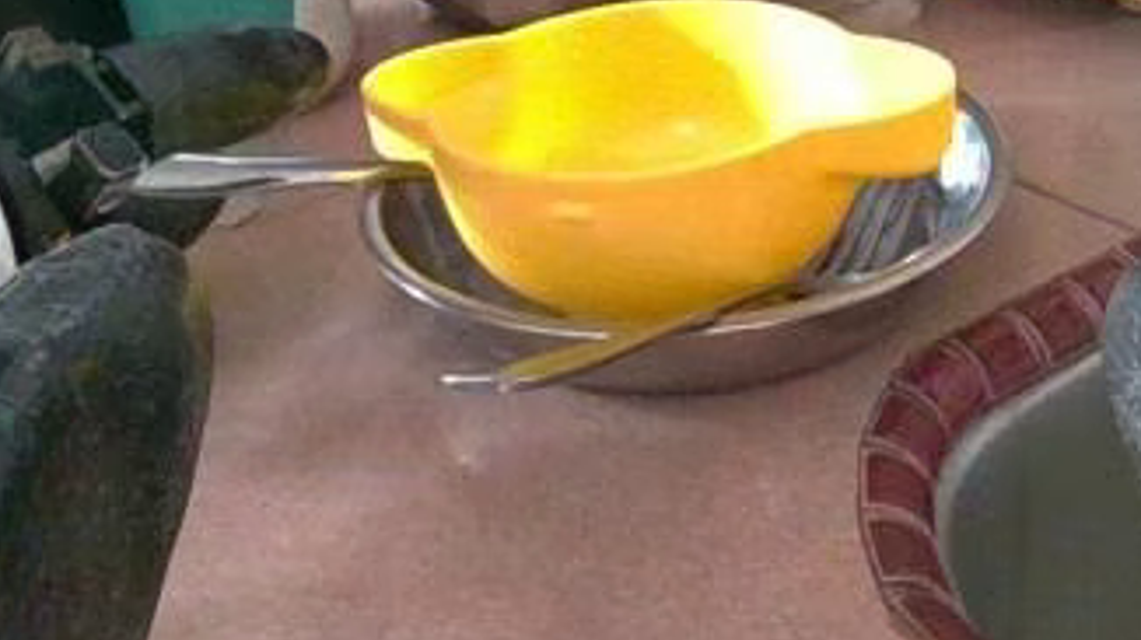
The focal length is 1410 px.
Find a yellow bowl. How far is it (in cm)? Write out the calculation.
Position in the image: (673, 211)
Opposite edges: (444, 198), (952, 97)
Size in pixels = sqrt((952 - 444)**2 + (198 - 97)**2) = 518 px
Real size ~ 11.7 cm
Depth = focal length * real size / size in pixels = 1410 * 11.7 / 518 = 31.8 cm
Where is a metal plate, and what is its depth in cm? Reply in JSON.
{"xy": [775, 340], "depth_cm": 30.8}
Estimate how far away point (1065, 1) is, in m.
0.50
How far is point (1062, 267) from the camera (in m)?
0.35
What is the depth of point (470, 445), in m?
0.32
